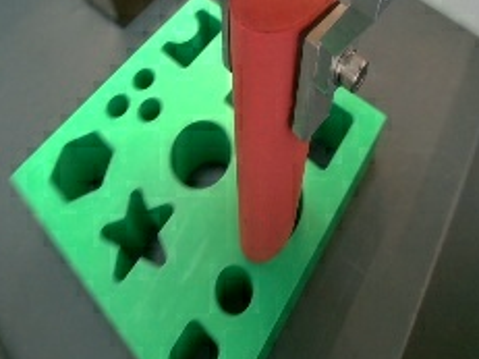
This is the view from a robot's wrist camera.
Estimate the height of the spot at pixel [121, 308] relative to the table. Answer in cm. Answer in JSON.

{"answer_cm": 4.9}

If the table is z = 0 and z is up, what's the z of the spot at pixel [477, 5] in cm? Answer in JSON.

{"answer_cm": 23.1}

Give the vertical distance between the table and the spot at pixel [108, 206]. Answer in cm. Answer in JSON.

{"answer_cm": 4.9}

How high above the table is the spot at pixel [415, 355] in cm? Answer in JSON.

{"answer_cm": 0.0}

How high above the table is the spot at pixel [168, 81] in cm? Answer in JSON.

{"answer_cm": 5.0}

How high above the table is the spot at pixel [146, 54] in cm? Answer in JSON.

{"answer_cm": 5.0}

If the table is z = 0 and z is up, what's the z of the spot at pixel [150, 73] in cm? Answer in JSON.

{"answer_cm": 4.5}

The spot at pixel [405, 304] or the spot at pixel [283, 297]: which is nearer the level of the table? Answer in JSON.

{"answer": "spot at pixel [405, 304]"}

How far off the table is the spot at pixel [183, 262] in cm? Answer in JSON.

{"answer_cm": 4.9}

